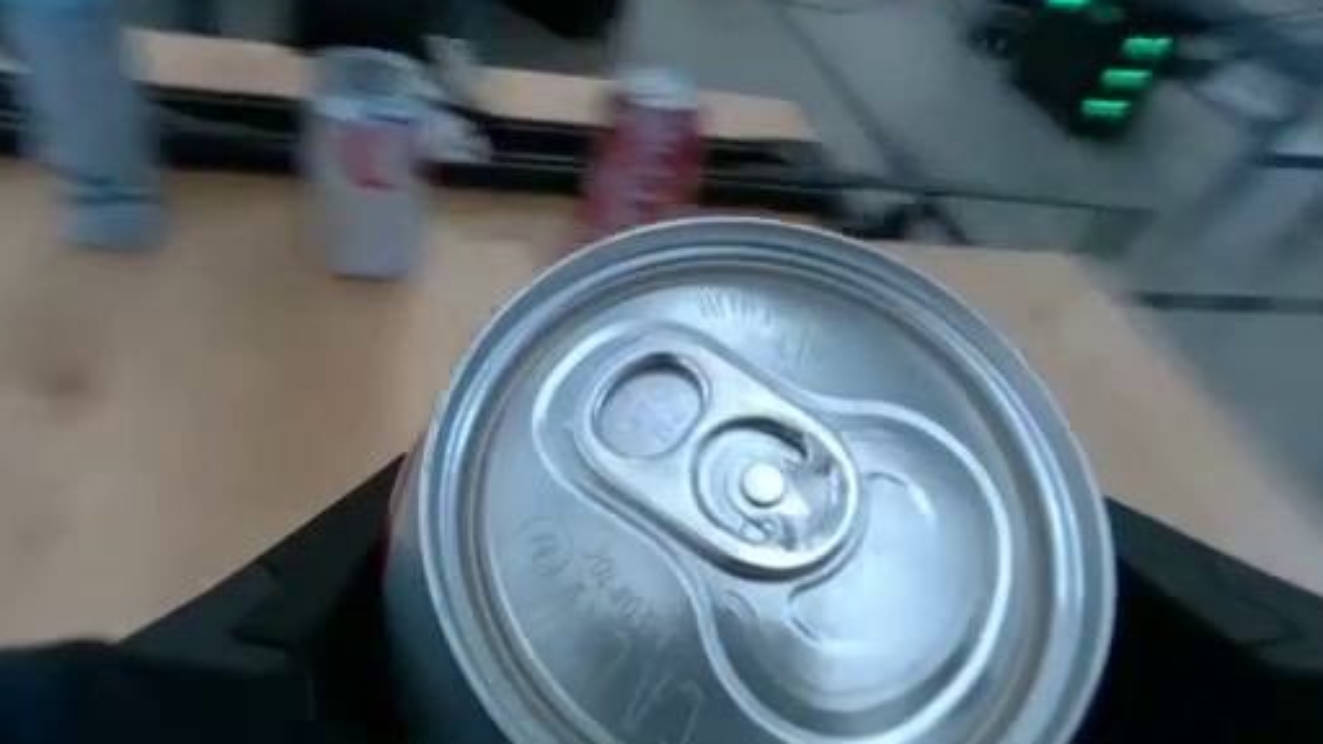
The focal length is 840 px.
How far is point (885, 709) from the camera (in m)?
0.070
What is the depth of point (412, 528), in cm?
7.3
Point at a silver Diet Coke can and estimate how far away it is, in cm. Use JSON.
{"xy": [365, 112], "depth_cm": 43.3}
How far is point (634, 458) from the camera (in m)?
0.077
